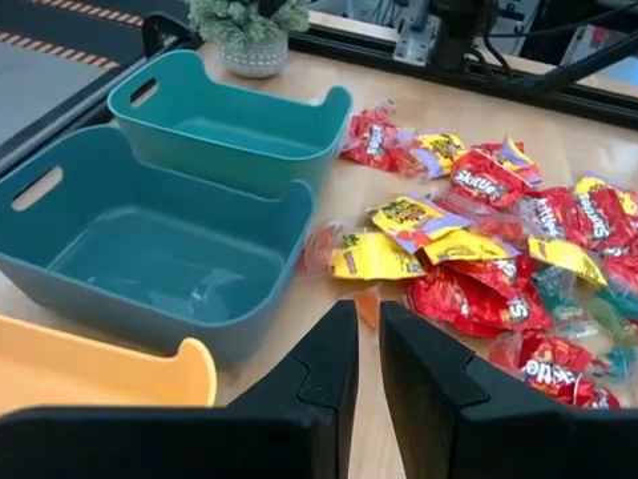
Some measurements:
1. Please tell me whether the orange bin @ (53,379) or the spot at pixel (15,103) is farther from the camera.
spot at pixel (15,103)
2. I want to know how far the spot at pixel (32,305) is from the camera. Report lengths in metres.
0.322
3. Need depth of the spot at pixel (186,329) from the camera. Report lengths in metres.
0.240
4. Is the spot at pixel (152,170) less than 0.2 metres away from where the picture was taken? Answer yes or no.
no
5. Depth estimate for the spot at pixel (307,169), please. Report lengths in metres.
0.355
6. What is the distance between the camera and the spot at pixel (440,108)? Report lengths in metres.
0.592
